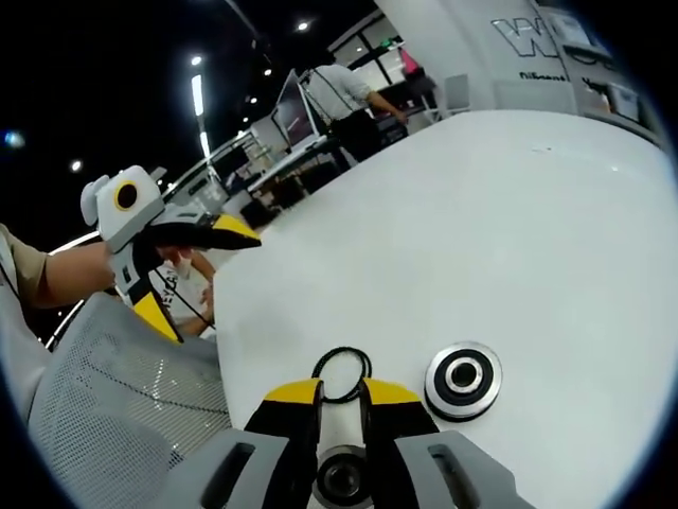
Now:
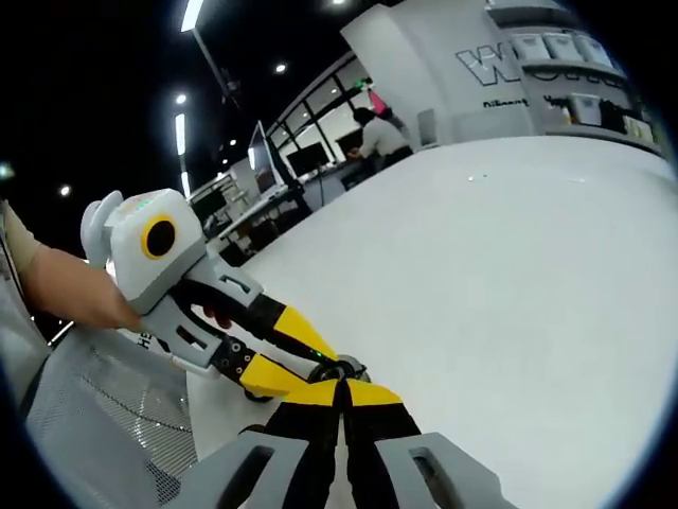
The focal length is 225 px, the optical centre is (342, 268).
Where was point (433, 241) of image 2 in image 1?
[515, 211]
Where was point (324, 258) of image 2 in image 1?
[384, 216]
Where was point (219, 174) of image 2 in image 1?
[240, 132]
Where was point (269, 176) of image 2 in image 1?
[303, 127]
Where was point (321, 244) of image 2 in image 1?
[374, 200]
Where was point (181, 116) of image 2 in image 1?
[198, 77]
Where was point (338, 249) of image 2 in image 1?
[399, 207]
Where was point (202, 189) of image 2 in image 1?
[222, 148]
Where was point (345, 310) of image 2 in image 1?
[431, 283]
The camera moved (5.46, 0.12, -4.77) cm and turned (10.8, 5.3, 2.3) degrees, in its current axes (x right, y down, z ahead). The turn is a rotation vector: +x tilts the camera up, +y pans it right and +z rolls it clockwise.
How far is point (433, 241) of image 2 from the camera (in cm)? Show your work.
Match in image 1: (515, 211)
Lens distortion: too large to triangulate
Depth by eye ~ 25.5 cm
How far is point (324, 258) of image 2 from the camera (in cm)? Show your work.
Match in image 1: (384, 216)
Lens distortion: small
With the camera's turn undone = (384, 216) rotated by (-10.8, -5.3, -2.3) degrees = (361, 259)
Parallax in x = 361 - 324 = 37 px
Pixels from centre = 361 - 342 = 19 px
Depth = (focal length * move right - pixels from centre * move ahead) / parallax = (225 * 5.46 - 19 * (-4.77)) / 37 = (1228.5 - (-90.63)) / 37 = 1319.13 / 37 = 35.7 cm
